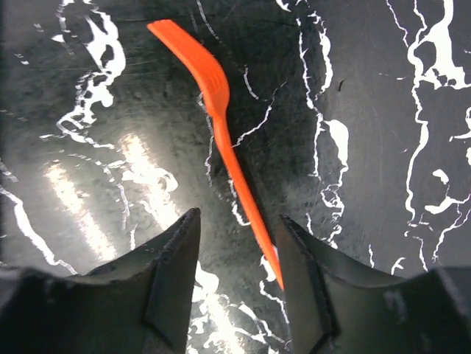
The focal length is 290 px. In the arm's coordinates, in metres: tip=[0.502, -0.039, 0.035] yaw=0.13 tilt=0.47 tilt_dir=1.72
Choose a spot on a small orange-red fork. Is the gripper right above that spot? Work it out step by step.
Small orange-red fork: pixel (229, 141)
Spot straight below the gripper: (235, 197)
Offset right in the image ≈ -0.003 m
Offset up in the image ≈ 0.036 m
Image right, in the arm's axes = (cos(yaw), sin(yaw)) = (cos(0.13), sin(0.13)) = (0.992, 0.130)
Image up, in the arm's axes = (-sin(yaw), cos(yaw)) = (-0.130, 0.992)
Move = offset right × image right + offset up × image up = -0.003 × (0.992, 0.130) + 0.036 × (-0.130, 0.992) = (-0.008, 0.035) m
New position = tip + move = (0.502, -0.039) + (-0.008, 0.035) = (0.494, -0.004) m
Length of the move = √((-0.008)² + 0.035²) = 0.036 m
Lined up (within 0.02 m)? 0.036 ≥ 0.02, so no
